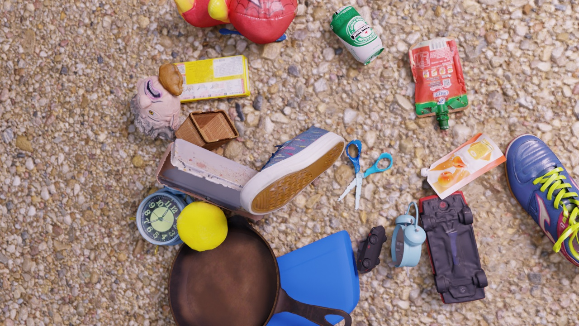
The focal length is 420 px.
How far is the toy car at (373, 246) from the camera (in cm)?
74.9
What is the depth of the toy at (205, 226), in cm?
75.7
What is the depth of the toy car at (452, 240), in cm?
71.0
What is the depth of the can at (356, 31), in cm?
72.7
